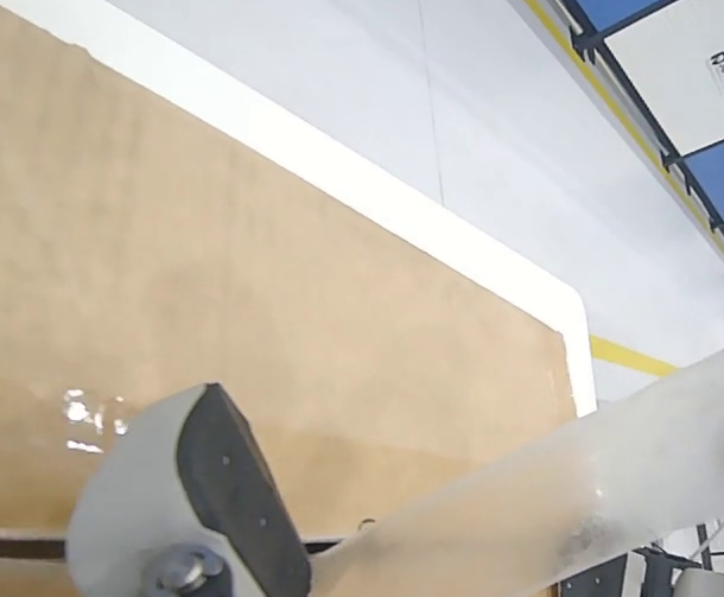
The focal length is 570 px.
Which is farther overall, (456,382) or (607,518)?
(456,382)

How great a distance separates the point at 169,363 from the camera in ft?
0.510

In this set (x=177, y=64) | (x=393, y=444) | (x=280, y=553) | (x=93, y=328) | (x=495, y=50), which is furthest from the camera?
(x=495, y=50)

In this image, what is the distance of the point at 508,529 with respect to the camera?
0.116 metres

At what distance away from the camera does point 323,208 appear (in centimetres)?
21.2

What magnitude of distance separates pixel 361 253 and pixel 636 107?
3778 mm

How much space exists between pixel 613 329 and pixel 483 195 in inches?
41.41

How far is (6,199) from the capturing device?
0.475 ft

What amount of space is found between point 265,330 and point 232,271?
1.9 cm

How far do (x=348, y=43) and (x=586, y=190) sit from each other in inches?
58.75

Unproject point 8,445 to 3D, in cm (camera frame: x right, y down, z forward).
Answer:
(-6.9, 3.0, 12.8)

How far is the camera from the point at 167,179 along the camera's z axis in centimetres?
17.4

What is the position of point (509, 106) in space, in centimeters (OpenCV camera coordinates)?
(55.9, -74.1, 224.2)

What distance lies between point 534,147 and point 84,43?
2172 millimetres

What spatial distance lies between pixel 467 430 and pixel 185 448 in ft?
0.490

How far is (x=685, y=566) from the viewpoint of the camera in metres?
0.238

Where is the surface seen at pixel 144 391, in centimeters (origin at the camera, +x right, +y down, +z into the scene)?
(-5.1, 2.2, 14.9)

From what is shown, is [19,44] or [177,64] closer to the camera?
[19,44]

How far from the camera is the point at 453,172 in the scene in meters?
1.825

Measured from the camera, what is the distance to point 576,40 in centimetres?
295.3

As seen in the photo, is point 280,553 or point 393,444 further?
point 393,444

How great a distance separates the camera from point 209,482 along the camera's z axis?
0.317 ft

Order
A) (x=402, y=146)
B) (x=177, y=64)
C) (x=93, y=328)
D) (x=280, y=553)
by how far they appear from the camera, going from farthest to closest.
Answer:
(x=402, y=146) → (x=177, y=64) → (x=93, y=328) → (x=280, y=553)
